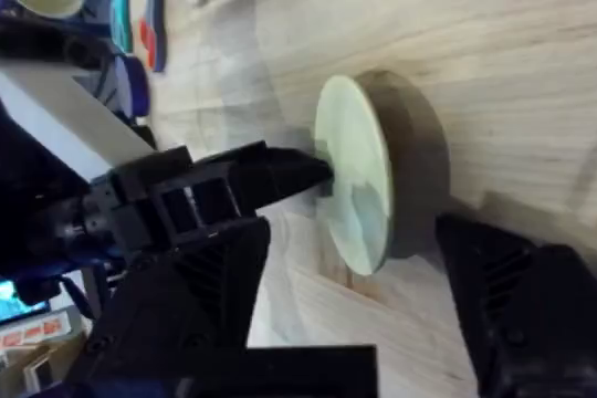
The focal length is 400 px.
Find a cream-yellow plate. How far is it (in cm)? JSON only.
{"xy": [356, 208], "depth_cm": 22.8}
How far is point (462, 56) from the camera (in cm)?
18.6
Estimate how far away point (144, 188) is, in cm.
23.2
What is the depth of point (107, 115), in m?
0.279
